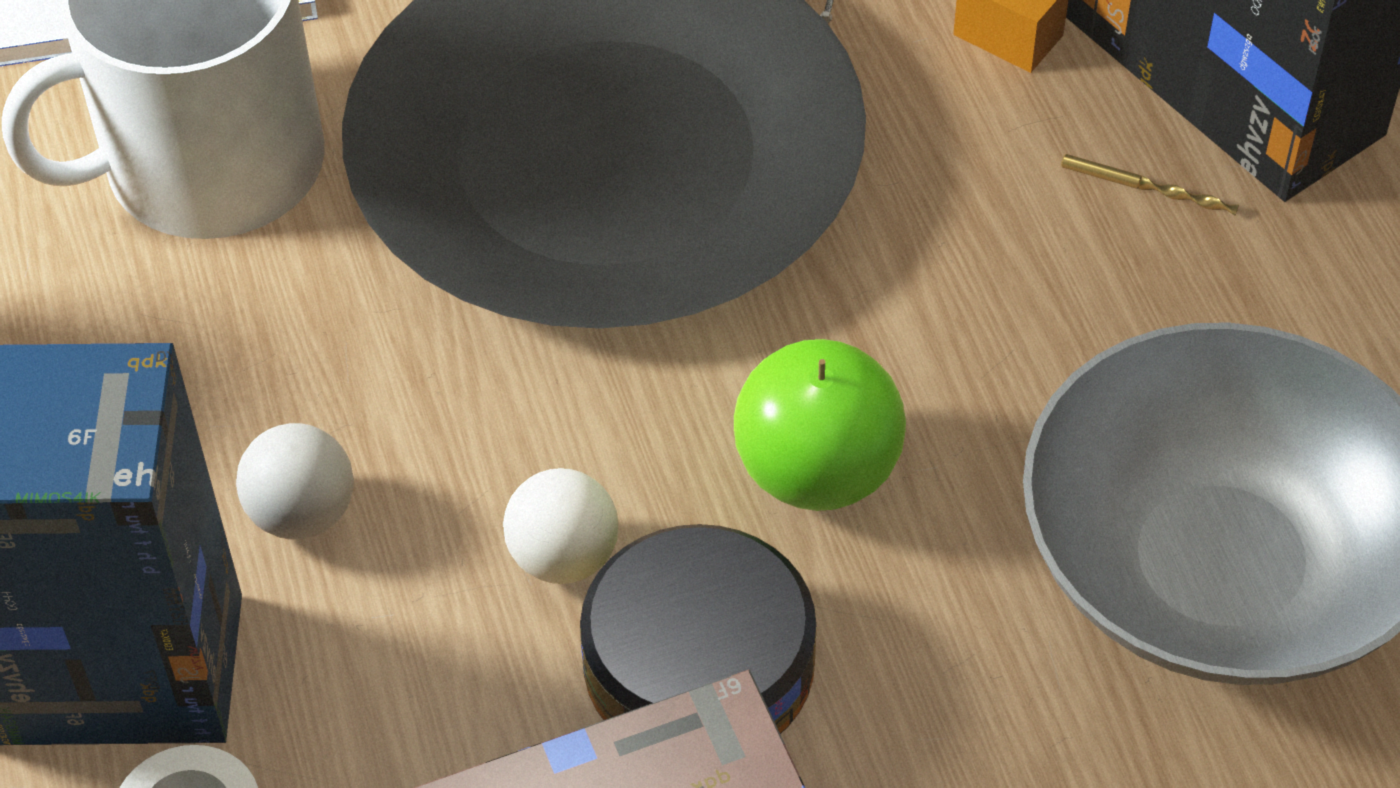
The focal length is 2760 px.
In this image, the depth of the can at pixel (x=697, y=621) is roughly 0.989 m.
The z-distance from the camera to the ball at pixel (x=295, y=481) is 1.021 m.
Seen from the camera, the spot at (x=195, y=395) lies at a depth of 1.094 m.
